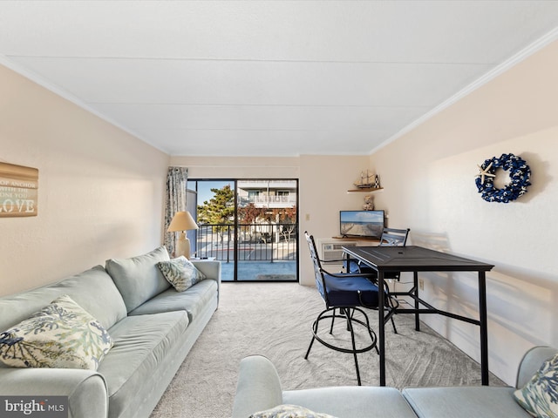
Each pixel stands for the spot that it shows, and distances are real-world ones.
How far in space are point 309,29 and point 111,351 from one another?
7.79 ft

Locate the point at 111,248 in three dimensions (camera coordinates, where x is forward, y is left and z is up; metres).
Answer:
(2.67, 2.03, -0.48)

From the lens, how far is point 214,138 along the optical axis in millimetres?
3320

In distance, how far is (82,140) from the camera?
2281mm

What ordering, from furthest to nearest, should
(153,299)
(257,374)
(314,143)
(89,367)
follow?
(314,143), (153,299), (89,367), (257,374)

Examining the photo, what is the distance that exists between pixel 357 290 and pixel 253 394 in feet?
3.98

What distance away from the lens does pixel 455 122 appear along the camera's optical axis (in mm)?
2154

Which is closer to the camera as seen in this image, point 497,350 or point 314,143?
point 497,350

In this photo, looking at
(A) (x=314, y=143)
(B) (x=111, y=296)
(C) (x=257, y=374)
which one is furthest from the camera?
(A) (x=314, y=143)

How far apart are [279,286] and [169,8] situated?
3763 mm

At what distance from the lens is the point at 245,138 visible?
10.9 feet

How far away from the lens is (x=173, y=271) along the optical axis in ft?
8.41

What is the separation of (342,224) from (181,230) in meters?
2.72

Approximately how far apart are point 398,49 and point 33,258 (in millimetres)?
3182

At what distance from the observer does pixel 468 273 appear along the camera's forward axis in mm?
2002

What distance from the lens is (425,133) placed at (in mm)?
2594

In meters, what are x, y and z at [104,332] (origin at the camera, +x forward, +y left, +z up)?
(1.44, 1.14, -0.80)

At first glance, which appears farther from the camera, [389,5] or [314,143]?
[314,143]

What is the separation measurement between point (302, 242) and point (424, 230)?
201 centimetres

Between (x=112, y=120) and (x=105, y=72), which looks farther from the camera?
(x=112, y=120)

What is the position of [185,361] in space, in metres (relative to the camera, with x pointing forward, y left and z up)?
(1.97, 0.83, -1.36)

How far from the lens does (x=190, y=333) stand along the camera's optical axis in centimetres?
204

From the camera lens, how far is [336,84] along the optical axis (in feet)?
6.29
